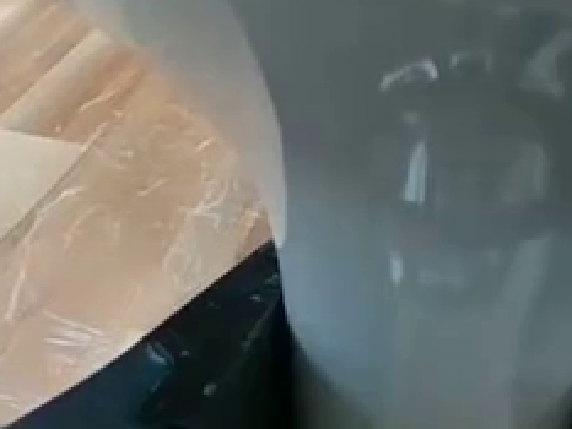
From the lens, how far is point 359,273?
0.069 m

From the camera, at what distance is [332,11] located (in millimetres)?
55

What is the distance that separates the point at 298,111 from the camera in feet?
0.201

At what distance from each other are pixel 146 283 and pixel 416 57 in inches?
8.01

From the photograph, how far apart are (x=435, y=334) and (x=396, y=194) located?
1.5 cm

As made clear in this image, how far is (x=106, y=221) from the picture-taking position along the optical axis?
0.269 m

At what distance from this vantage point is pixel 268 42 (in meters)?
0.058

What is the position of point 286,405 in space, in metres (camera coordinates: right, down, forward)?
(0.000, 0.021, 0.092)

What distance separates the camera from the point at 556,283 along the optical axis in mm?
66

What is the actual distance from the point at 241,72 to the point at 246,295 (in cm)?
3.4

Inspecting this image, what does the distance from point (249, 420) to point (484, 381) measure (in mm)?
22

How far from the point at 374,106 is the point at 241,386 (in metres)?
0.029

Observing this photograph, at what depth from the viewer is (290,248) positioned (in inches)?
2.82

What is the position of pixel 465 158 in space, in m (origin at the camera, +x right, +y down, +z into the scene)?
(0.014, -0.004, 0.060)

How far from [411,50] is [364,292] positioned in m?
0.024

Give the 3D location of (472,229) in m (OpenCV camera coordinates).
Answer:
(0.015, 0.001, 0.063)

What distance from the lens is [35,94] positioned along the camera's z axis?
1.053 feet

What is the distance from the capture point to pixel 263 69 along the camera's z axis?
0.195ft
